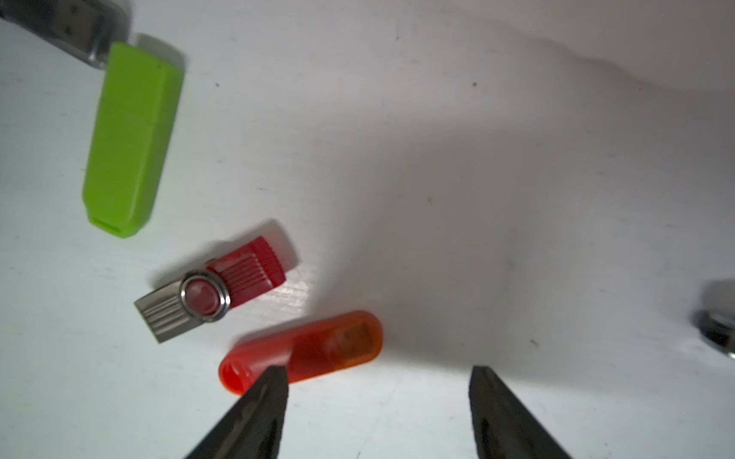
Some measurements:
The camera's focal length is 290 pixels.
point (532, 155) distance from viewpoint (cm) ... 8.9
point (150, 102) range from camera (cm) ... 8.7
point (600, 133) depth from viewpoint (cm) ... 8.6
